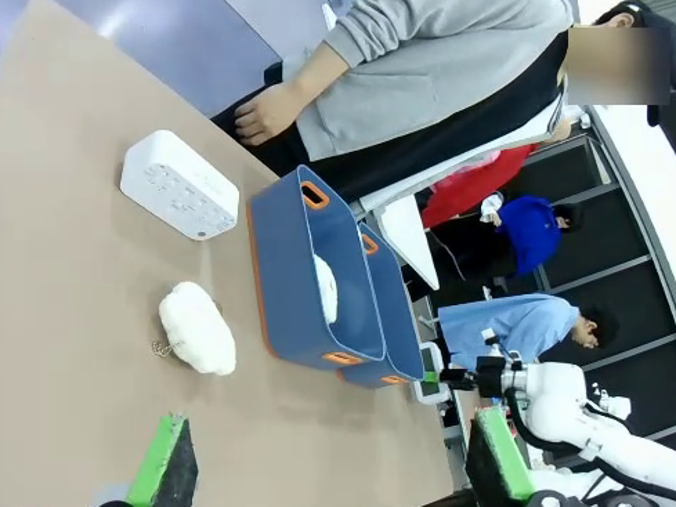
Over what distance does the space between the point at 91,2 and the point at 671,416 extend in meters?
4.203

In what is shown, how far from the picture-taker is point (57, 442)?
1.040 ft

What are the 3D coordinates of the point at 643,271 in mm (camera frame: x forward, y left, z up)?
(3179, -2220, -95)

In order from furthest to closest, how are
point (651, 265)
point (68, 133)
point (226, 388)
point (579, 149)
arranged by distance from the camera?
1. point (579, 149)
2. point (651, 265)
3. point (226, 388)
4. point (68, 133)

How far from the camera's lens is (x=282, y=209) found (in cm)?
68.0

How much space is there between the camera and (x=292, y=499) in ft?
1.817

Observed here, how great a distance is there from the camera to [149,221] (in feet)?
1.693

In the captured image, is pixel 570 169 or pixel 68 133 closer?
pixel 68 133

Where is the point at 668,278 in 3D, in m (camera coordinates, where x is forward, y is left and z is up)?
(3.031, -2.352, -0.136)

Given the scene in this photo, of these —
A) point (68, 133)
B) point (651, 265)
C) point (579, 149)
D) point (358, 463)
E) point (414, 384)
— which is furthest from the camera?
point (579, 149)

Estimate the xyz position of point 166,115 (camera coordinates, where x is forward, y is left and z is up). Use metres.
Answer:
(0.610, 0.221, 0.182)

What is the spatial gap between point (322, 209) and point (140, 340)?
1.497 ft

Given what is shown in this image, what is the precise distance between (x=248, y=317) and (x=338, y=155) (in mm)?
484

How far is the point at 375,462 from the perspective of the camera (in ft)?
2.625

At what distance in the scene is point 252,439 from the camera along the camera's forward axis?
0.536m

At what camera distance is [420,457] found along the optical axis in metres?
0.999

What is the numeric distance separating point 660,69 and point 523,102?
30.0 centimetres

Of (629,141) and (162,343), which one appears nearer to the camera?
(162,343)

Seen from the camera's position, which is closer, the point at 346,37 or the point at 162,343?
the point at 162,343

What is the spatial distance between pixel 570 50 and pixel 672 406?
10.325 ft

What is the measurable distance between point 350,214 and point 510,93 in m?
0.388

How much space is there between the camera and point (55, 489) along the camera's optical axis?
0.976 ft

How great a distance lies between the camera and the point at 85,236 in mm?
422
